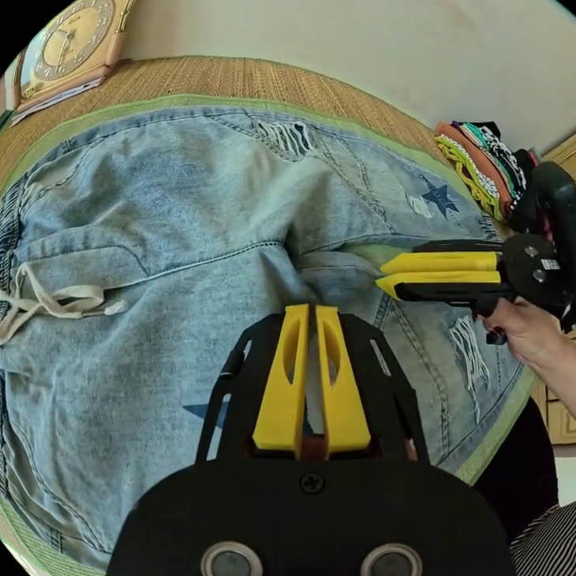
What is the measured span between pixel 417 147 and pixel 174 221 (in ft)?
2.112

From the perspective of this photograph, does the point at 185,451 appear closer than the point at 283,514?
No

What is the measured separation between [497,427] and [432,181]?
53.2 cm

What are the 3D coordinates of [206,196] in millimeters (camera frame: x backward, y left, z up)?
(-209, 82, 92)

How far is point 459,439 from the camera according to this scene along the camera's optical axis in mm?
188

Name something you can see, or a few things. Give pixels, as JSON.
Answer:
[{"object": "woven mat", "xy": [246, 80]}]

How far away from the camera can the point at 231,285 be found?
0.530 feet

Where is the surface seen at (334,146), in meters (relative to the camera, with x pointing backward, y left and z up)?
(-0.328, -0.071, 0.238)

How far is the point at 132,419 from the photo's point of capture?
118 millimetres

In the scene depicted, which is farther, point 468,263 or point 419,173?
point 419,173

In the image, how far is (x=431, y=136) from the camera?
616 millimetres

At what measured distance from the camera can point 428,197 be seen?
1.256 feet

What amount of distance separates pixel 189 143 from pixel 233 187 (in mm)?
101

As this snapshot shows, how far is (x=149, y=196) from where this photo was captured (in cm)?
19.6

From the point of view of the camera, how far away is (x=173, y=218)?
0.623 feet

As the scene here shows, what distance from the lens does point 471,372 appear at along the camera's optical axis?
9.38 inches

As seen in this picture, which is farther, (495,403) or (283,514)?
(495,403)

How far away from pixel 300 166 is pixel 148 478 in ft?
1.110
